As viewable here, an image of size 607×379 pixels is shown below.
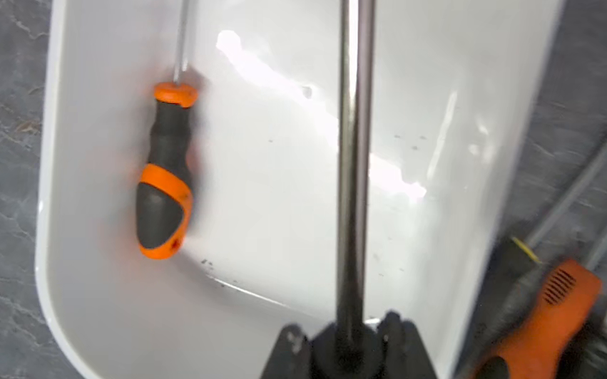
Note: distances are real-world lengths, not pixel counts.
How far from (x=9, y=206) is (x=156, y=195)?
0.103m

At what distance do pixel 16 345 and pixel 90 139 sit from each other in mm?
146

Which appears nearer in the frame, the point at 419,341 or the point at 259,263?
the point at 419,341

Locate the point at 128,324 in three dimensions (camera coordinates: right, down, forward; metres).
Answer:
(-0.074, 0.051, 0.229)

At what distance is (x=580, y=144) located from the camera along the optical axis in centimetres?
23.0

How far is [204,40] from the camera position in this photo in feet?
0.744

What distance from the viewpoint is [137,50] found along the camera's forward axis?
20.7cm

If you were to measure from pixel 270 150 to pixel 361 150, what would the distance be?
164 millimetres

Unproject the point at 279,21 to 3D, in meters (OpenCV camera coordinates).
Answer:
(-0.011, -0.074, 0.218)

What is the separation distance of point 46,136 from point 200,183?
78 mm

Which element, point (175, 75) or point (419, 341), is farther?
point (175, 75)

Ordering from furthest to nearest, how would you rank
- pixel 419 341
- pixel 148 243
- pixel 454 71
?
pixel 148 243 > pixel 454 71 > pixel 419 341

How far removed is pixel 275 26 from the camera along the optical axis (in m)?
0.219

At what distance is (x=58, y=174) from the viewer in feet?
0.638

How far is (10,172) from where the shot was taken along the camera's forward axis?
0.898 feet

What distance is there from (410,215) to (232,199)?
8.9 centimetres

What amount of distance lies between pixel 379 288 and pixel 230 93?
0.374 ft

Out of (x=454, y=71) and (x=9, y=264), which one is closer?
(x=454, y=71)

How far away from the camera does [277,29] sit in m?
0.220

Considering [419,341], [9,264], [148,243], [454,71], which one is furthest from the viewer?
[9,264]

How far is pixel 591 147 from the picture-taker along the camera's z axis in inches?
9.03

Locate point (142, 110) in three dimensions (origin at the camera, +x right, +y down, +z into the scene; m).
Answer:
(-0.073, -0.035, 0.222)

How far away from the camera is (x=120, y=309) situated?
229 mm
